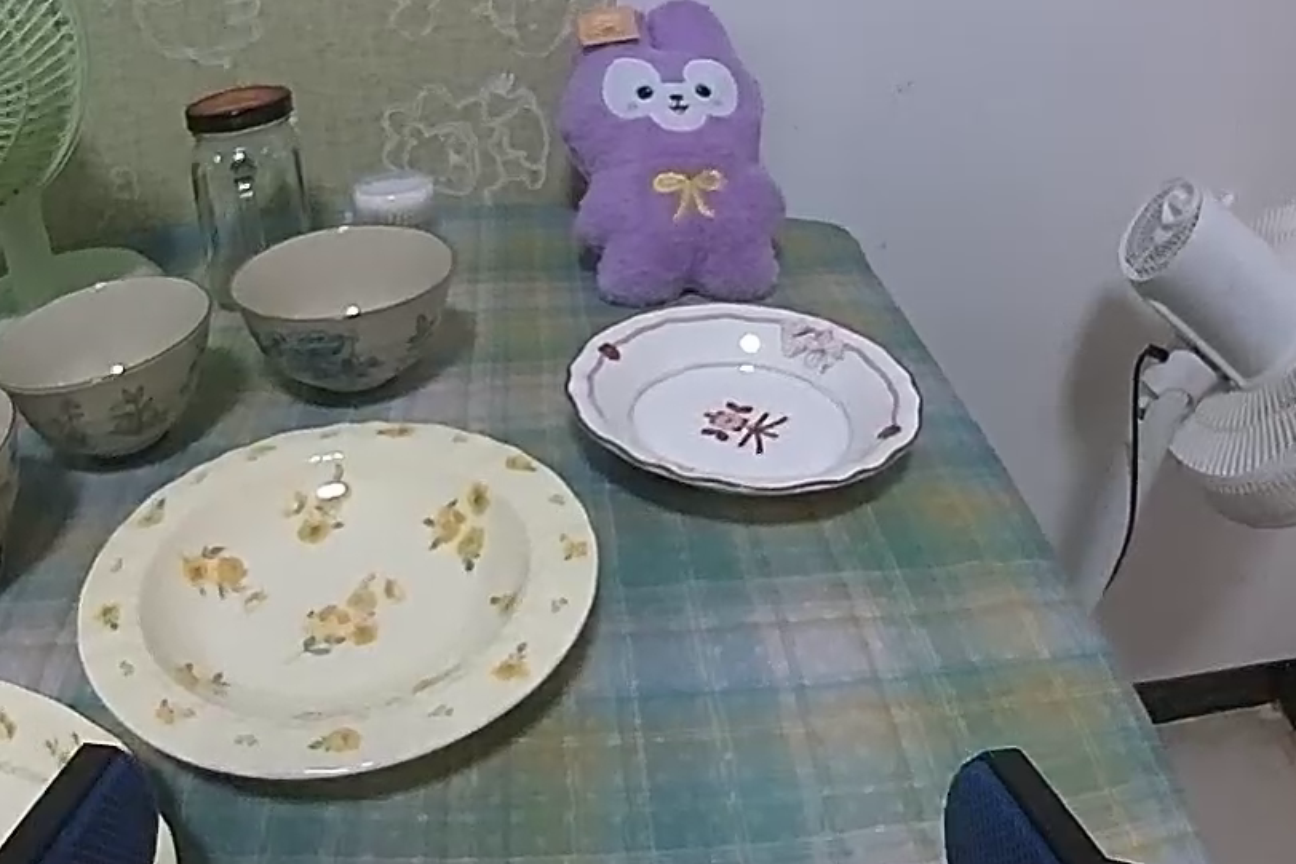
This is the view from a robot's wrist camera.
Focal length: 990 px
Trimming one side off the image so that the large yellow-flowered plate seen at (x=337, y=598) is cut out, which side goes, the right or left?
Options: right | left
left
Which side edge, right or left, could the large yellow-flowered plate seen at (x=337, y=598) reach only after the longer sideways trip?
Options: left | right
right
